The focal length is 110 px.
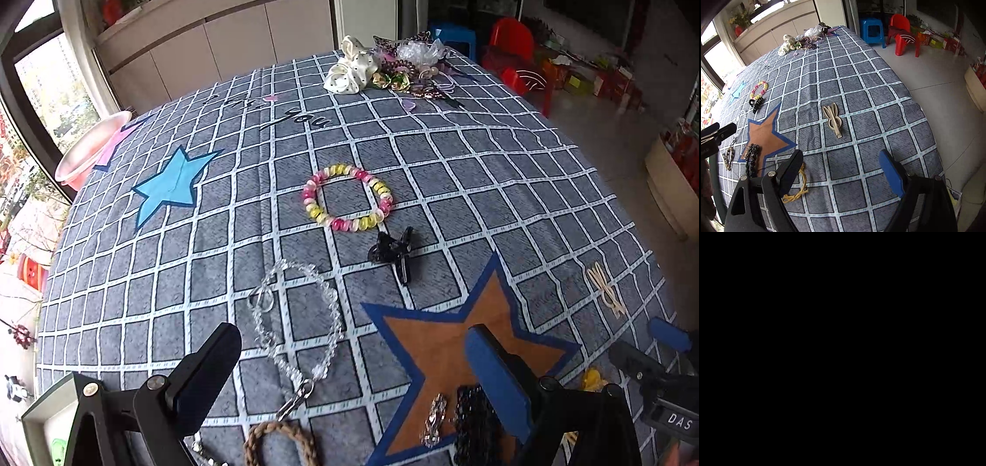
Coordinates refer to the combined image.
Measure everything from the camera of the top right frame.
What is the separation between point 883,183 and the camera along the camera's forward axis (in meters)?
0.107

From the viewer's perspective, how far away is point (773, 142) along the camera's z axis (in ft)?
0.503

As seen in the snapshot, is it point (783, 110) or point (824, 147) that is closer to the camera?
point (824, 147)

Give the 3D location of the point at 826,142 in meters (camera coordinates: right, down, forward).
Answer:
(-0.018, 0.026, 0.140)

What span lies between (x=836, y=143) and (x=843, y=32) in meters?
0.442

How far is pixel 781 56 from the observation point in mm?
306

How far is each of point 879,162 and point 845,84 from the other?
0.453ft

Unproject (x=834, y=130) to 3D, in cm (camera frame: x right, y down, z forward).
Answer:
(-0.8, 1.2, 14.5)

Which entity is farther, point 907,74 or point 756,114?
point 907,74

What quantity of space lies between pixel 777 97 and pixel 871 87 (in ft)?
0.623

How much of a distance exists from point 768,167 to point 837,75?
204mm

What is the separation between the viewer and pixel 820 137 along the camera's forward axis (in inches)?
5.72

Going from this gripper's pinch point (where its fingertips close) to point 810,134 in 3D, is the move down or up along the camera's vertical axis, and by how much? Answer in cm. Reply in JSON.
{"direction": "up", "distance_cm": 1.9}

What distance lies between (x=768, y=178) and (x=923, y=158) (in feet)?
0.542

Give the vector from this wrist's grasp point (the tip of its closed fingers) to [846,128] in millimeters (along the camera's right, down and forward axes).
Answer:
(7, -28, 16)

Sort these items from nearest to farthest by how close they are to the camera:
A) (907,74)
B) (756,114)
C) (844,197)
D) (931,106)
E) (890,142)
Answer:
(844,197) < (890,142) < (756,114) < (931,106) < (907,74)

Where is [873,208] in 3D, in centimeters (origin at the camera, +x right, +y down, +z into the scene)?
(3.9, 10.1, 9.4)

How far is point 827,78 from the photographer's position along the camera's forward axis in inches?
7.85

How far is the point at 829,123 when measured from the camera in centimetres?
15.3

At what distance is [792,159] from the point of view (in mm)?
89

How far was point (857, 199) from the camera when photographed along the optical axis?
0.102 m

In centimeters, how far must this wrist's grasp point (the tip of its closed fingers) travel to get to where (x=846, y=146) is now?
1.0

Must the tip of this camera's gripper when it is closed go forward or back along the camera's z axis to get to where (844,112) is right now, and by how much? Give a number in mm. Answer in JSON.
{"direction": "forward", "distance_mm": 28}

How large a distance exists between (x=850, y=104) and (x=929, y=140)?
0.130 m

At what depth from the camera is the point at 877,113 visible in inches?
5.77

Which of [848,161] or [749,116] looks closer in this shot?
[848,161]

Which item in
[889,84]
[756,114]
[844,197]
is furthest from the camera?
[756,114]
